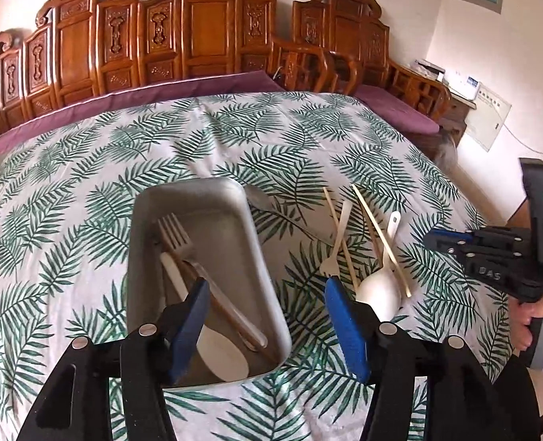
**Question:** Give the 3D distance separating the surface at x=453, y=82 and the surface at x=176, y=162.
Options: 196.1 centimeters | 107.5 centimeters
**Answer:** 196.1 centimeters

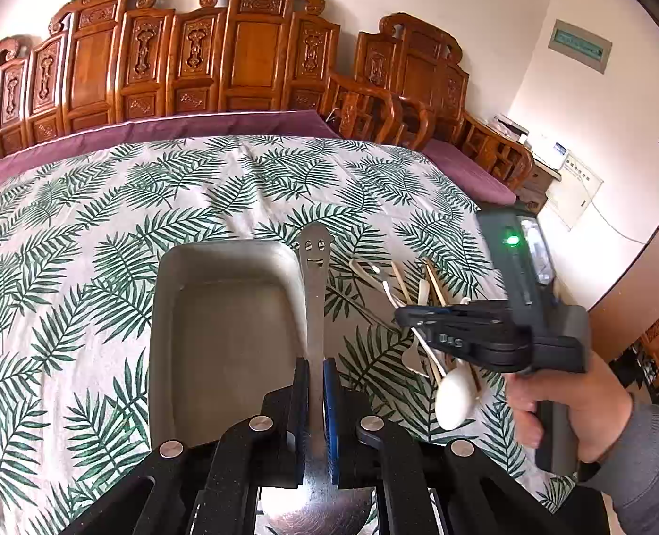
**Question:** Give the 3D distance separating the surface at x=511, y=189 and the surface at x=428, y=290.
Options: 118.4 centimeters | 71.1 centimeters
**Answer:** 118.4 centimeters

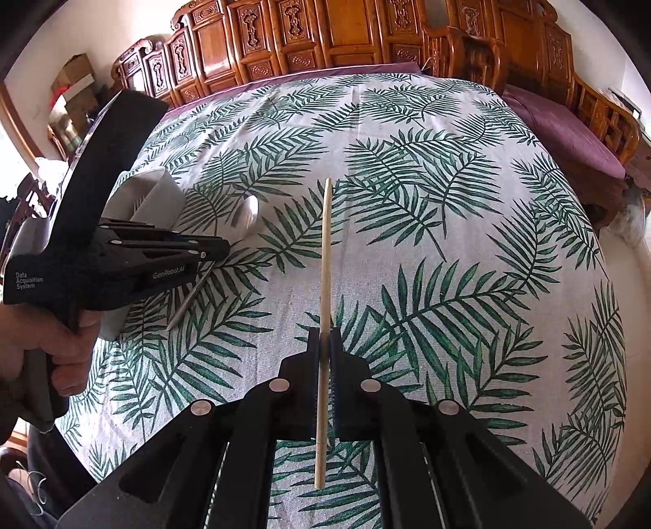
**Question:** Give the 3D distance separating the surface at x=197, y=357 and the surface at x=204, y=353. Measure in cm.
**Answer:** 0.7 centimeters

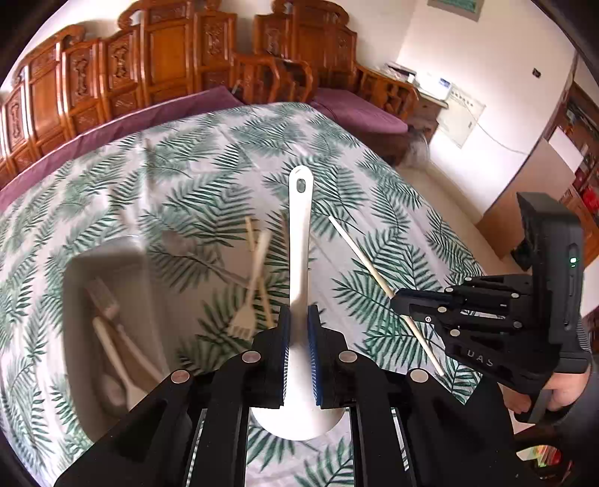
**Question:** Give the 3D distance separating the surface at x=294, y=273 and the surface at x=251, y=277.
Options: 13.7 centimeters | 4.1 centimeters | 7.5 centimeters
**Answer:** 13.7 centimeters

